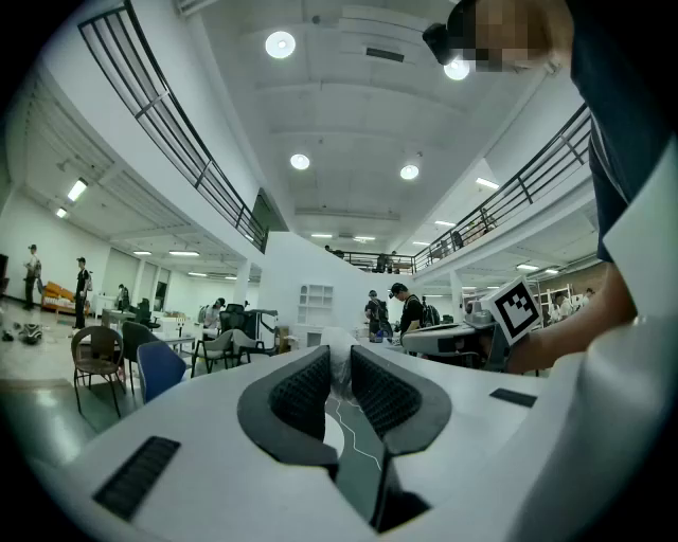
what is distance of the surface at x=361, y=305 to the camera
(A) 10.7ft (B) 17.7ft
(B)
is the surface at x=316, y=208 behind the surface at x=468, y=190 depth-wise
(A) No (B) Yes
(B)
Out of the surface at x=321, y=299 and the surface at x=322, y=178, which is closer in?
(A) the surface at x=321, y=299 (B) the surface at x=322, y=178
(A)
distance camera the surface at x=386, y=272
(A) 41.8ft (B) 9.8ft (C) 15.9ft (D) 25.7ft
(D)
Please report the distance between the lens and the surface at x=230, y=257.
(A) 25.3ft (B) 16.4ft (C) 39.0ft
(B)
